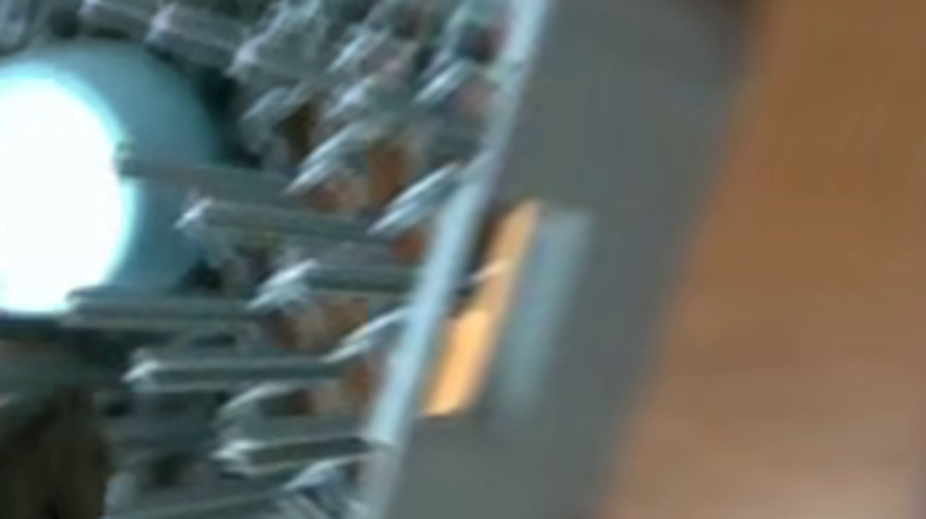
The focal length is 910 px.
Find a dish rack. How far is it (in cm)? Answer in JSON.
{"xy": [455, 65], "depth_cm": 32.8}
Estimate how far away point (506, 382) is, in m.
0.23
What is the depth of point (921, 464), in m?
0.23
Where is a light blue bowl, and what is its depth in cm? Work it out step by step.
Pixel: (37, 228)
Opposite edges: (33, 52), (89, 284)
Size in the image = √((89 − 33)² + (284 − 52)²) = 239 px
Physical size ≈ 8.9 cm
Depth = focal length × physical size ÷ size in the image = 910 × 8.9 ÷ 239 = 33.9 cm
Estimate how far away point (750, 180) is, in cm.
27.1
